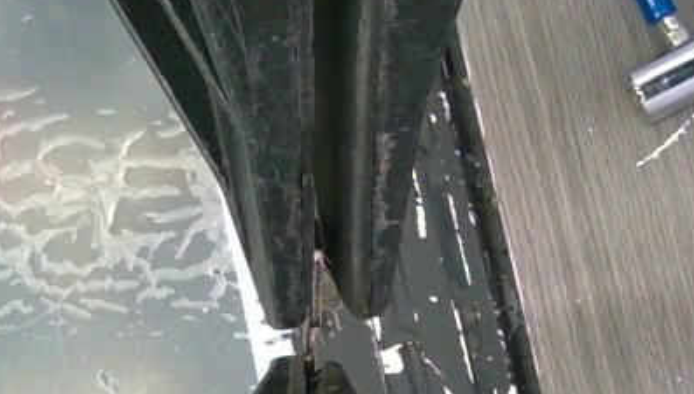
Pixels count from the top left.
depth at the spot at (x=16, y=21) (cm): 46.5
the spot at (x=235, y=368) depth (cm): 38.7
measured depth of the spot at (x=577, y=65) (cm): 35.3
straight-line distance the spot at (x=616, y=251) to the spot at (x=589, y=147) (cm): 4.8
